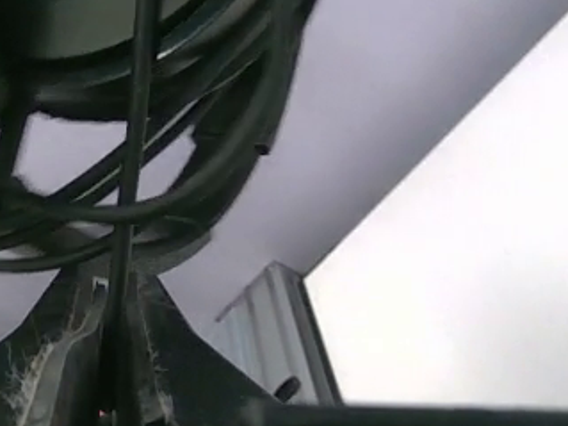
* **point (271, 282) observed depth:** 74 cm
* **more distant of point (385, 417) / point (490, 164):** Point (490, 164)
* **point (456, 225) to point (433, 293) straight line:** 5 cm
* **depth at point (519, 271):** 52 cm
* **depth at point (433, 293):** 57 cm
